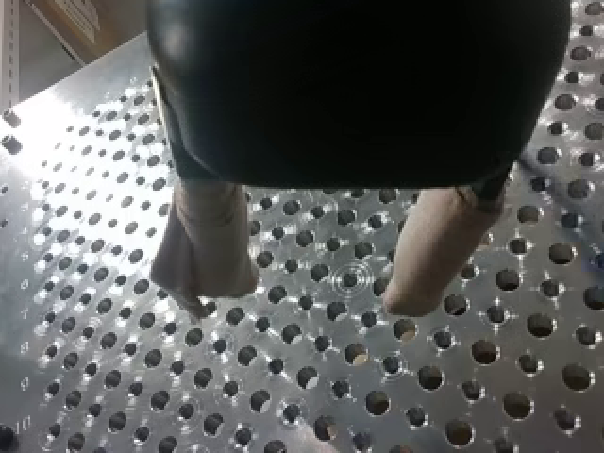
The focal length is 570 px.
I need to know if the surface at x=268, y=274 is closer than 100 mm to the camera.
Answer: No.
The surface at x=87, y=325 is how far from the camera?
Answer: 262 mm.
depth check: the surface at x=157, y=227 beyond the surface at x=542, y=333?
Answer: Yes.
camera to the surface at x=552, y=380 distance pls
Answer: 178 mm.
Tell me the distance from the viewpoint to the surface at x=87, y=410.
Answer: 234 mm.
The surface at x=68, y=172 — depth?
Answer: 337 mm.
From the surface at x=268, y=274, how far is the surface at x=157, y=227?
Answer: 74 mm.
